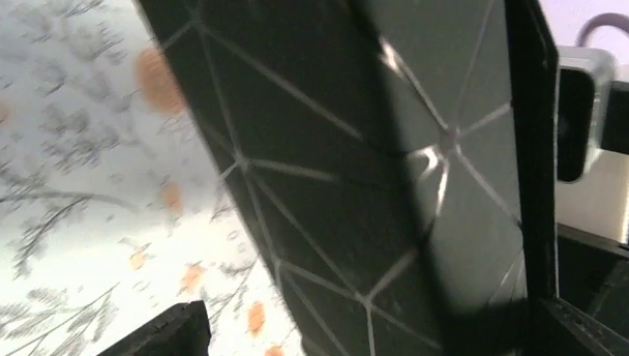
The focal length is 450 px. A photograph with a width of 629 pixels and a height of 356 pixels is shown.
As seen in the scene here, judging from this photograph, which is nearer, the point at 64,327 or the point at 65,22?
the point at 64,327

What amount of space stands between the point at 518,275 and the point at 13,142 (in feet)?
0.636

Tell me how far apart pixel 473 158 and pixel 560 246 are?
101 millimetres

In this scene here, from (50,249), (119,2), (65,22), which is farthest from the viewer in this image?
(119,2)

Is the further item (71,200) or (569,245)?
(71,200)

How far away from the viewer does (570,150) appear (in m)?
0.144

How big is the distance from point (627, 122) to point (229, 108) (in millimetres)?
130

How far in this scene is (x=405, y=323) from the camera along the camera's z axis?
0.077 meters

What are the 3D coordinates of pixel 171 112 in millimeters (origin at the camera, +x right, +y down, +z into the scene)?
(-83, -39, 270)

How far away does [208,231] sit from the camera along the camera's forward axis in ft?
0.926

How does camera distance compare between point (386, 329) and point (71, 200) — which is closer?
point (386, 329)

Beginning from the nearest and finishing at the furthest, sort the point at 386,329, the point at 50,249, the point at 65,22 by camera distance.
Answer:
the point at 386,329
the point at 50,249
the point at 65,22

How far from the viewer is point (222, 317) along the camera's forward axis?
0.923 ft

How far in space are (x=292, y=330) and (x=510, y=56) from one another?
1.010 ft

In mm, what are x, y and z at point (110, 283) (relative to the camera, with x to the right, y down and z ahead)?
(-93, 48, 218)

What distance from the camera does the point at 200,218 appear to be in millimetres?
276

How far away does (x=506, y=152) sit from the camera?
0.240 ft

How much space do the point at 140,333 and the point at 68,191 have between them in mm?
152

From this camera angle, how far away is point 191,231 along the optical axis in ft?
0.884

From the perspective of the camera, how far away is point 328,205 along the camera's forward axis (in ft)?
0.239

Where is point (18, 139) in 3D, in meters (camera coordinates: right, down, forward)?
(-0.118, -0.016, 0.191)

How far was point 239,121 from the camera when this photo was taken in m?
0.076

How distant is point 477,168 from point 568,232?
0.106 metres
